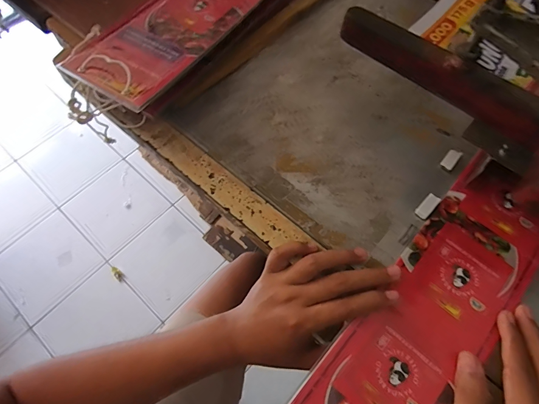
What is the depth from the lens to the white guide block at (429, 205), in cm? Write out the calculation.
Edges: (436, 196), (418, 217)
True size parallel to the image plane ~ 2.9 cm
Size in pixels = sqrt((436 - 418)**2 + (217 - 196)**2) = 28 px
Focal length ~ 350 px
Distance = focal length * true size / size in pixels = 350 * 2.9 / 28 = 36.2 cm
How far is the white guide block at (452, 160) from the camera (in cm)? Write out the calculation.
Edges: (457, 150), (444, 169)
True size parallel to the image plane ~ 2.5 cm
Size in pixels = sqrt((457 - 444)**2 + (169 - 150)**2) = 23 px
Distance = focal length * true size / size in pixels = 350 * 2.5 / 23 = 38.0 cm
